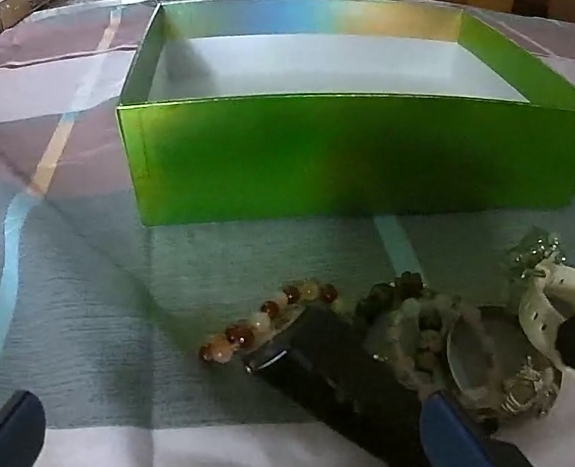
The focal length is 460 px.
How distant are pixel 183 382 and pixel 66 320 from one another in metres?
0.064

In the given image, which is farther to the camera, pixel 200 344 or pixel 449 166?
pixel 449 166

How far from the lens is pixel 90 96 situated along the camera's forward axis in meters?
0.364

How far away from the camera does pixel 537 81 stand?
28.6cm

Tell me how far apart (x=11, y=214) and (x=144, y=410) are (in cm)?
14.9

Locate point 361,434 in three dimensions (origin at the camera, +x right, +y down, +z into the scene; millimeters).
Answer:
(28, 70, 150)

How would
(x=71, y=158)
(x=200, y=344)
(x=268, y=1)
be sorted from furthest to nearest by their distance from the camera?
1. (x=268, y=1)
2. (x=71, y=158)
3. (x=200, y=344)

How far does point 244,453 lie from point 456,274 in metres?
0.138

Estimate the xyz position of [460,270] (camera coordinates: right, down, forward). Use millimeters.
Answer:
(90, 18, 226)

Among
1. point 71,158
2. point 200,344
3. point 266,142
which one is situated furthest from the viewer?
point 71,158

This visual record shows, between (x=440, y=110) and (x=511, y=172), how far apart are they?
0.227 feet

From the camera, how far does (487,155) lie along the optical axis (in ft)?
0.764

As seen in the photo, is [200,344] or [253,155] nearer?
[200,344]

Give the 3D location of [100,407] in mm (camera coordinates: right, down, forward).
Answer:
(-71, 67, 157)

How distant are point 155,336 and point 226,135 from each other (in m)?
0.095

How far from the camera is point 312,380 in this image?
149mm

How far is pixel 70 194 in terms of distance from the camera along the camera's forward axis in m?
0.259

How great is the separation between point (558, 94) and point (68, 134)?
355 mm

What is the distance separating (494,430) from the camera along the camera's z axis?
0.518 ft

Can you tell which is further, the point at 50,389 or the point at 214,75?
the point at 214,75

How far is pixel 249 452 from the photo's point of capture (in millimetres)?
151

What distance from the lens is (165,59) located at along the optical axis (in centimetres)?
34.9

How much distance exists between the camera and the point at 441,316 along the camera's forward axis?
0.191 metres
